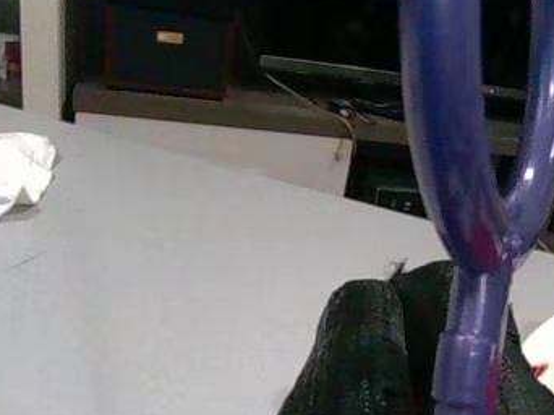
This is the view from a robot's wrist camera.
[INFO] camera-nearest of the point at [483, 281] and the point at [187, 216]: the point at [483, 281]
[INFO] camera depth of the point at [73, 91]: 1293 millimetres
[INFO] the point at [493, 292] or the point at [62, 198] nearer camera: the point at [493, 292]
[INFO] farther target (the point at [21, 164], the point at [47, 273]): the point at [21, 164]
